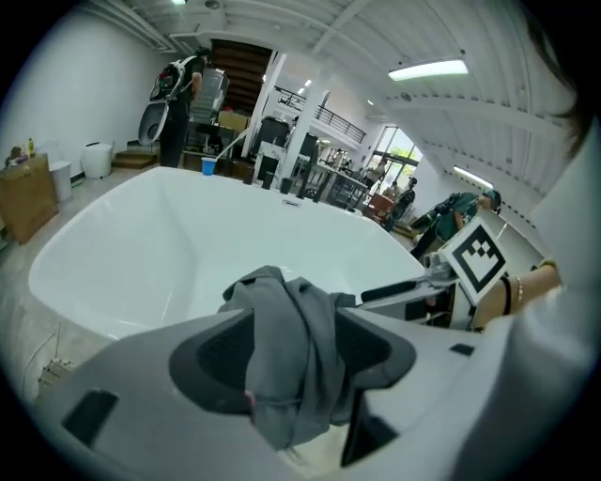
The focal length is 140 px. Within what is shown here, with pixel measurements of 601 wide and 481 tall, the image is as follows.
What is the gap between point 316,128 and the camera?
21.394 ft

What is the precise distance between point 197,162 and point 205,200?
2.306 meters

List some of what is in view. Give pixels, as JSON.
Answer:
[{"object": "cloth", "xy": [287, 376]}]

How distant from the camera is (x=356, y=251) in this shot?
3.401ft

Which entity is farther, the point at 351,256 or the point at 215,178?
the point at 351,256

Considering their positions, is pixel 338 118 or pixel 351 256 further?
pixel 338 118

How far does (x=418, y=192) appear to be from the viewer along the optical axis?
404.7 cm

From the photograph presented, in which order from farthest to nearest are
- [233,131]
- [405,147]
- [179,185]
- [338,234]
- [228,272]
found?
1. [405,147]
2. [233,131]
3. [338,234]
4. [228,272]
5. [179,185]

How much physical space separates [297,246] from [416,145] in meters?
4.637

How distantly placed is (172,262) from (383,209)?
4315 mm

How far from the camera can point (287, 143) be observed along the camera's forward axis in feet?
8.609

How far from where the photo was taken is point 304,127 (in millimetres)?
2211

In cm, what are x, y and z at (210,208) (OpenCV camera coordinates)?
(-43.0, -15.8, 63.1)

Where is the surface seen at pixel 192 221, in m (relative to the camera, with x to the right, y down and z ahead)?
(-0.534, -0.095, 0.625)

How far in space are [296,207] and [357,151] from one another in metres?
9.157

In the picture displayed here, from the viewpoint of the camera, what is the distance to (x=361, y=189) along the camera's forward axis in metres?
3.161

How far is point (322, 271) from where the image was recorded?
1.044m

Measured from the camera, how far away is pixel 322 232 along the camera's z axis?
0.889 metres
